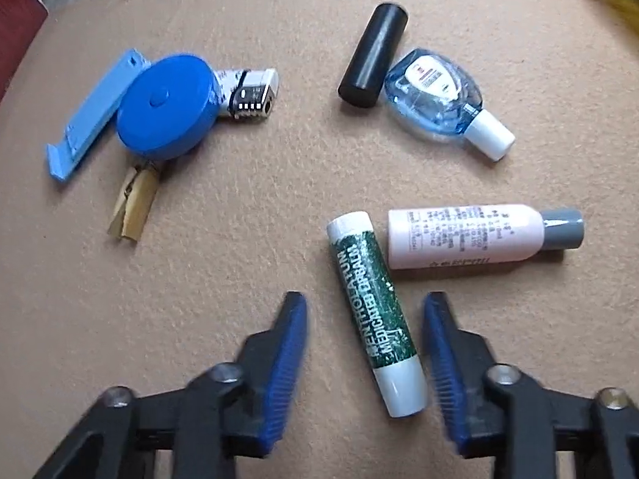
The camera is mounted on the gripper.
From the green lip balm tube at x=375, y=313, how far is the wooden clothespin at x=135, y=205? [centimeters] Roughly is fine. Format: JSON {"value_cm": 11}
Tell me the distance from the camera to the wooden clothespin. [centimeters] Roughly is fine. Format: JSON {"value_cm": 14}
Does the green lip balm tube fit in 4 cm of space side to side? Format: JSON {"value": true}
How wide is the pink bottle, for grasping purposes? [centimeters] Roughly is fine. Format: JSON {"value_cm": 2}
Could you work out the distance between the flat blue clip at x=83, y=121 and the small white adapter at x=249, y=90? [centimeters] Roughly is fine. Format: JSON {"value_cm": 10}
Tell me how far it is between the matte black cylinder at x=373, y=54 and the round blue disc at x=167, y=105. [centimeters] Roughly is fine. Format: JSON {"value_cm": 9}
